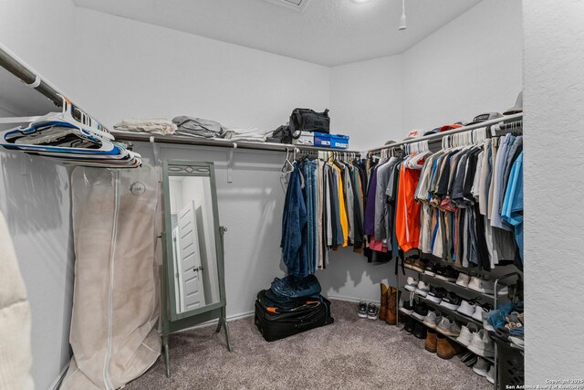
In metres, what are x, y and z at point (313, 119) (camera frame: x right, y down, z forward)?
(0.22, -0.77, 2.50)

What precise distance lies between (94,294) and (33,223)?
0.61 metres

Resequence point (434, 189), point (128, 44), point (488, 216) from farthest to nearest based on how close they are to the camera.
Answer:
point (128, 44), point (434, 189), point (488, 216)

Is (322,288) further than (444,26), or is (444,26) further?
(322,288)

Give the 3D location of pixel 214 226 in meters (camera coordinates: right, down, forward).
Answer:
(-0.66, 0.27, 2.09)

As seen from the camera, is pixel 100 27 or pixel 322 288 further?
pixel 322 288

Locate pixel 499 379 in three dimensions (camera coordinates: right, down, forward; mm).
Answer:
(1183, 1051, 1401)

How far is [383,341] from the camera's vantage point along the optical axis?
2.09 m

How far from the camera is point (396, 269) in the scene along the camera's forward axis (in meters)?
2.42

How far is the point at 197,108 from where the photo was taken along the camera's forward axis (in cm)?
235

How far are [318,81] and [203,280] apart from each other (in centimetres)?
249

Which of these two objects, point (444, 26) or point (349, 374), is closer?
point (349, 374)

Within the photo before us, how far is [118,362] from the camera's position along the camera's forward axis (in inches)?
63.9

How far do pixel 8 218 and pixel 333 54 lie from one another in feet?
9.43

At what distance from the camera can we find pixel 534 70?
712 millimetres

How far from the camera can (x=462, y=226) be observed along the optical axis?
1.71 meters

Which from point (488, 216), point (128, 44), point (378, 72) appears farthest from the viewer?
point (378, 72)

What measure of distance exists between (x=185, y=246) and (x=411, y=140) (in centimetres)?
209

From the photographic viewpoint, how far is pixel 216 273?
2.06 m

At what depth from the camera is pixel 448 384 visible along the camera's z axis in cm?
161

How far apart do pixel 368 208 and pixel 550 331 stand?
1.67 m

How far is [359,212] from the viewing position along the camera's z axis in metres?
2.35

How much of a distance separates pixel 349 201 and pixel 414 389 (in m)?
1.44
